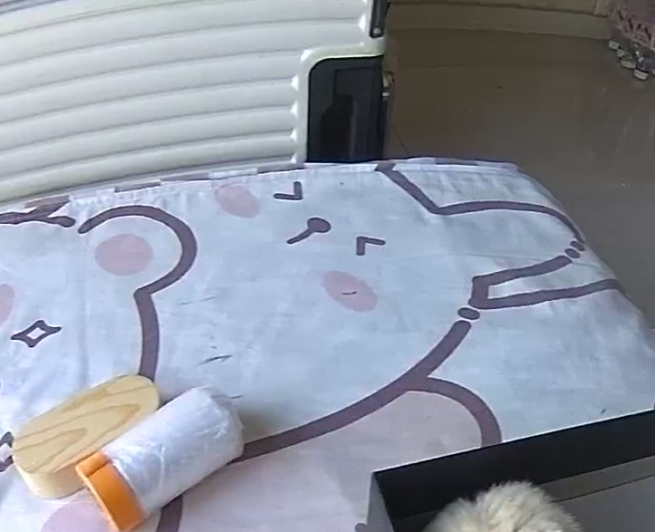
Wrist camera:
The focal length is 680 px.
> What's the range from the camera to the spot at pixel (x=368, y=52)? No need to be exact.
I'd estimate 55 centimetres.
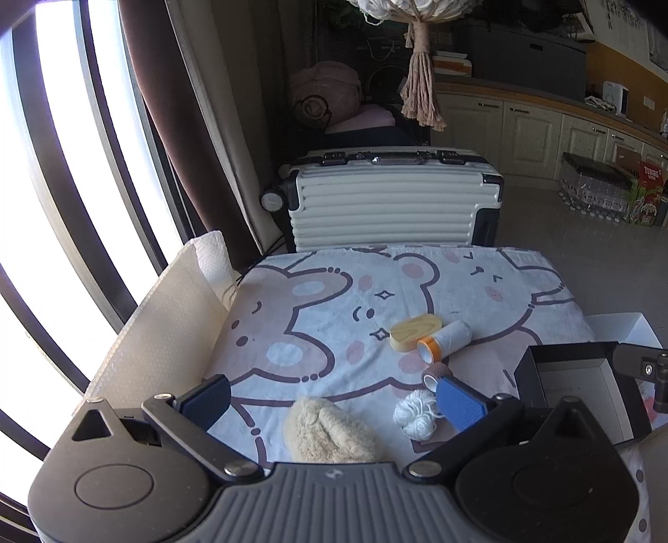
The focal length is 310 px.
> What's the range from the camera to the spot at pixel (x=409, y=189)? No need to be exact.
I'd estimate 61 centimetres.
